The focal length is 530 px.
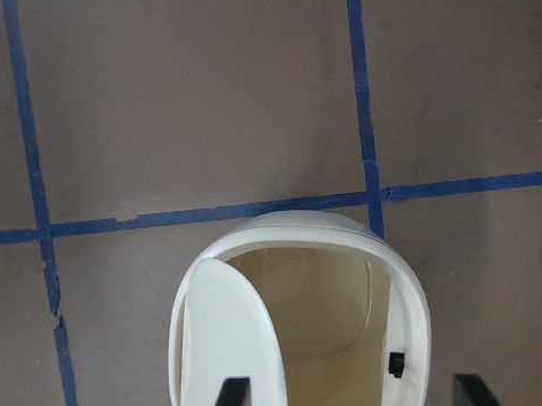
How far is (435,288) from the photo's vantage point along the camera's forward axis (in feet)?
1.28

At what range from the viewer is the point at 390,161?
0.38m

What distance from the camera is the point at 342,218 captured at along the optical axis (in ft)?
1.24

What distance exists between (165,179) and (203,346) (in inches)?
6.95

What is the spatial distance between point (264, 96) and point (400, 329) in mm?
198

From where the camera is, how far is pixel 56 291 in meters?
0.41

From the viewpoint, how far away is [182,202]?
1.308 feet

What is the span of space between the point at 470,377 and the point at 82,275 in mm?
331

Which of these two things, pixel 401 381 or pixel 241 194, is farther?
pixel 241 194

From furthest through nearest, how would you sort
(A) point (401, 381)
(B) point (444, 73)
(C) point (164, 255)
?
(C) point (164, 255) → (B) point (444, 73) → (A) point (401, 381)

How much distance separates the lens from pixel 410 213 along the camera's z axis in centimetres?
38.6

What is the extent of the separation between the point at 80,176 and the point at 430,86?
260mm

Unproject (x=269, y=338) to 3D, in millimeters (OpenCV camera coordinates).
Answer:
(-1, 51, 202)

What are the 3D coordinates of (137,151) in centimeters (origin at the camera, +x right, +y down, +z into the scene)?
(-9.7, -3.7, 39.6)

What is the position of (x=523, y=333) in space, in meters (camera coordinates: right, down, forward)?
(0.191, 0.099, 0.390)

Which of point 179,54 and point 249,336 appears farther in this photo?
point 179,54

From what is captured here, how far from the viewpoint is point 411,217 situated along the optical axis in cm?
38.7

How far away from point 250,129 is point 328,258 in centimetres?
10.9

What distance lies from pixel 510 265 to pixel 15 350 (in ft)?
1.25

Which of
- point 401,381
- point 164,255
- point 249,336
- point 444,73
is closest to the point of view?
point 249,336

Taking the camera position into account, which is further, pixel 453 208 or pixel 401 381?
pixel 453 208

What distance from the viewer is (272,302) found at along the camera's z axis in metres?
0.39

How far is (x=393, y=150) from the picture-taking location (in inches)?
15.04
